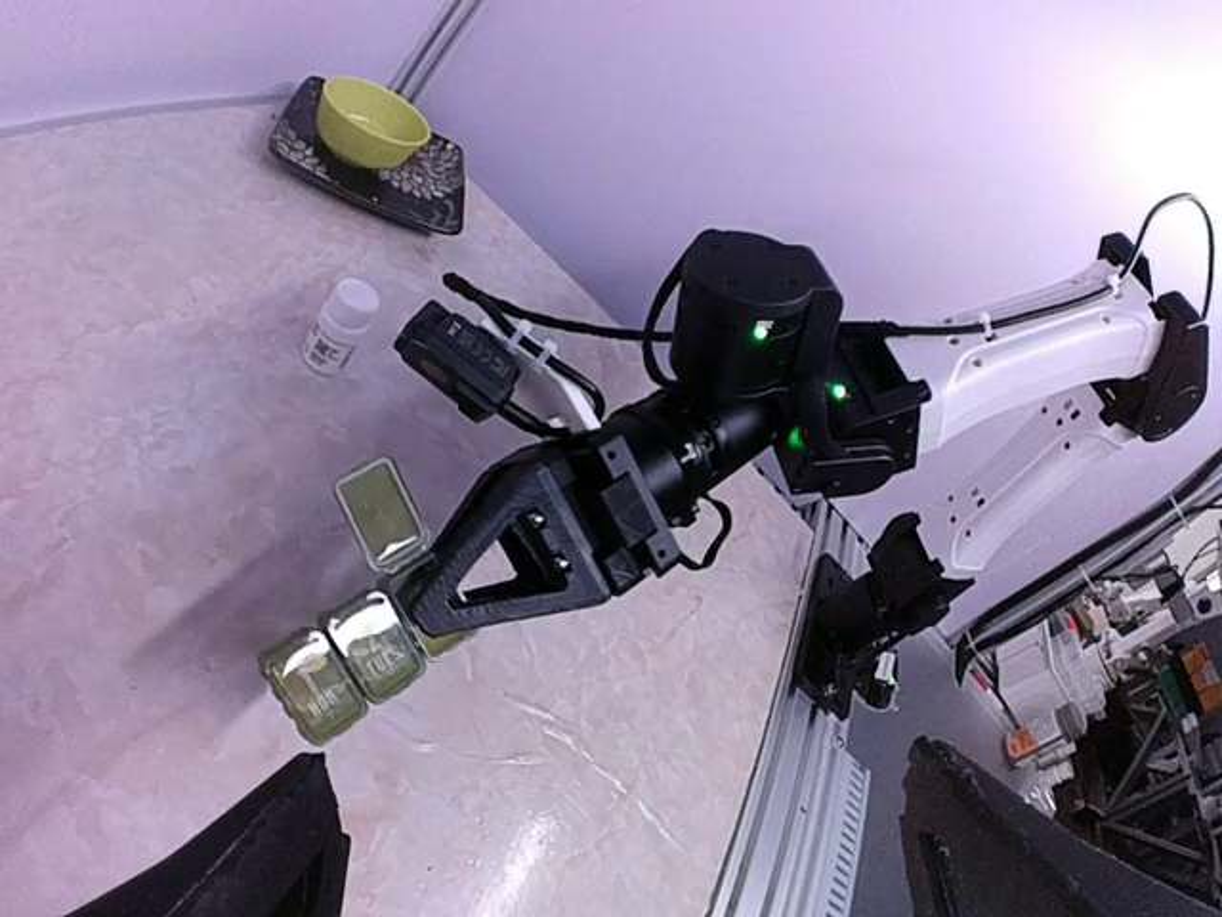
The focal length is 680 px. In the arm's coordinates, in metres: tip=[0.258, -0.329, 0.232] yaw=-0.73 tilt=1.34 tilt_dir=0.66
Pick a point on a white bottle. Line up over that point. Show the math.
White bottle: pixel (350, 310)
Spot straight below the gripper: (288, 903)
Gap right in the image: about -0.069 m, after correcting for the viewing angle (in raw pixels, the point is right of the landing spot)
Gap up in the image: about 0.302 m
Image right, in the arm's axes = (cos(yaw), sin(yaw)) = (cos(-0.73), sin(-0.73)) = (0.745, -0.667)
Image up, in the arm's axes = (-sin(yaw), cos(yaw)) = (0.667, 0.745)
Move = gap right * image right + gap up * image up = -0.069 * (0.745, -0.667) + 0.302 * (0.667, 0.745) = (0.150, 0.271) m
New position = tip + move = (0.258, -0.329) + (0.150, 0.271) = (0.408, -0.058) m
Length of the move = sqrt(0.150^2 + 0.271^2) = 0.310 m
Lined up to begin with (within 0.02 m)? 0.310 >= 0.02, so no
